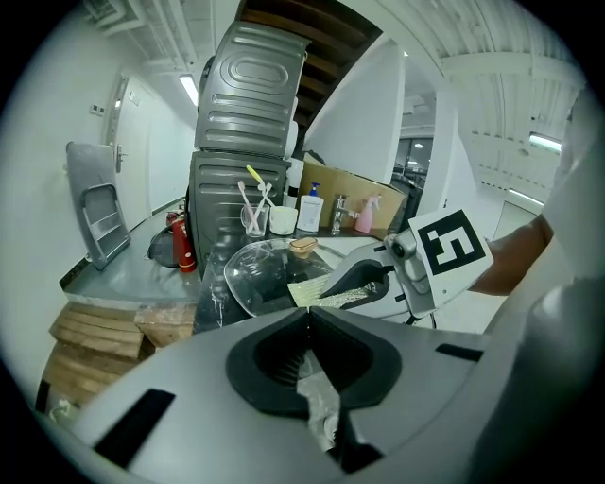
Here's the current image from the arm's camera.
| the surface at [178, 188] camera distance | 284 cm |
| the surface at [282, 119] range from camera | 63 cm |
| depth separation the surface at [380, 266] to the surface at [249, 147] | 47 cm |
